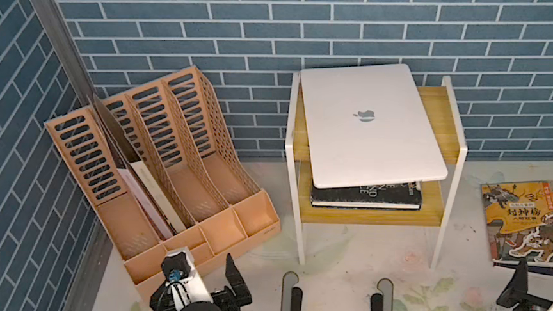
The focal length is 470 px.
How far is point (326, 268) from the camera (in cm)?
102.7
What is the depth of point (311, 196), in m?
0.921
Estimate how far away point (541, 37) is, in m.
1.011
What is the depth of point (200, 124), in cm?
113.8
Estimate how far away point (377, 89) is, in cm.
87.3
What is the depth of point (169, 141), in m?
1.117
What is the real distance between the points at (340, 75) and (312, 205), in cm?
25.7
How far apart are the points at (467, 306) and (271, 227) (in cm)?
44.9
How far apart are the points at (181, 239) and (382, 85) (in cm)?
50.8
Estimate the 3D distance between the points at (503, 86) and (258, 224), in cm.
65.1
